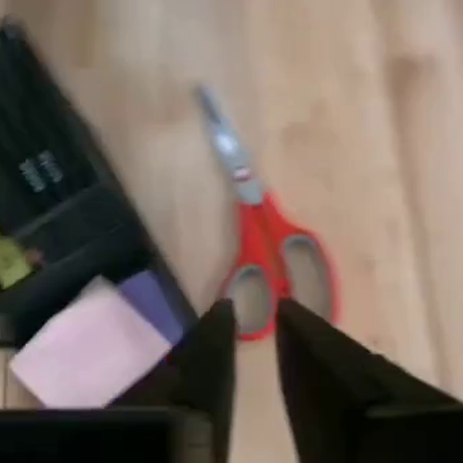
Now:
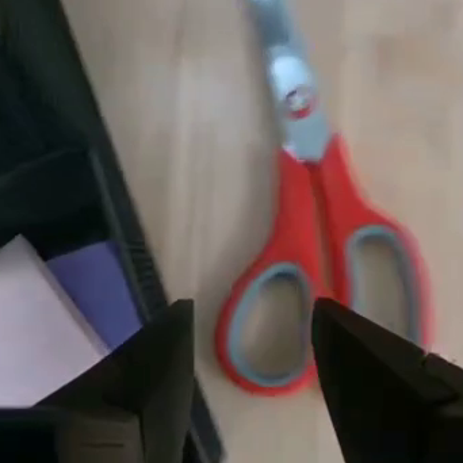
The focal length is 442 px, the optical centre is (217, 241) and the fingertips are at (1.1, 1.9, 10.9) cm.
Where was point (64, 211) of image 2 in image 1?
[120, 254]
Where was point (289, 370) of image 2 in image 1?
[257, 325]
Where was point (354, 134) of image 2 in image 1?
[278, 184]
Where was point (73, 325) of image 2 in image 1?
[136, 319]
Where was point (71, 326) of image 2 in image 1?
[134, 320]
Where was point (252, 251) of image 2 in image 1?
[229, 259]
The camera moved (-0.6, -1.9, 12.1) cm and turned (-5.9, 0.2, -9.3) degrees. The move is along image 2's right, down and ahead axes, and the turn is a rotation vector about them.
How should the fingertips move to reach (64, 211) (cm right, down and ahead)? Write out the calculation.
Same point in image 1: (120, 254)
Lens distortion: small
Corrected for the turn = (120, 254) rotated by (5.9, -0.2, 9.3) degrees = (121, 193)
Parallax in x = 121 - 64 = 57 px
Pixels from centre = 121 - 217 = -96 px
Depth = (focal length × move right - pixels from centre × move ahead) / parallax = (442 × (-0.6) - (-96) × 12.1) / 57 = (-265.2 - (-1161.6)) / 57 = 896.4 / 57 = 15.7 cm
Right of the camera = (x - centre x) × depth / focal length = (64 - 217) × 15.7 / 442 = -5.4 cm
Down from the camera = (y - centre y) × depth / focal length = (211 - 241) × 15.7 / 442 = -1.1 cm
Offset = (right, down, depth) - fingertips = (-5.4, -1.1, 15.7) - (1.1, 1.9, 10.9) = (-6.5, -3.0, 4.8) cm
Between the fingers? no
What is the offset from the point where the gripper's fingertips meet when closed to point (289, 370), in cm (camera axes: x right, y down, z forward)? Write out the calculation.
Same point in image 1: (257, 325)
Lens distortion: small
Corrected for the turn = (257, 325) rotated by (5.9, -0.2, 9.3) degrees = (245, 284)
Parallax in y = 284 - 370 = -86 px
Pixels from centre = 284 - 241 = 43 px
Depth = (focal length × move down - pixels from centre × move ahead) / parallax = (442 × (-1.9) - 43 × 12.1) / (-86) = (-839.8 - 520.3) / (-86) = -1360.1 / (-86) = 15.8 cm
Right of the camera = (x - centre x) × depth / focal length = (289 - 217) × 15.8 / 442 = 2.6 cm
Down from the camera = (y - centre y) × depth / focal length = (370 - 241) × 15.8 / 442 = 4.6 cm
Offset = (right, down, depth) - fingertips = (2.6, 4.6, 15.8) - (1.1, 1.9, 10.9) = (1.5, 2.7, 4.9) cm
Between the fingers? no
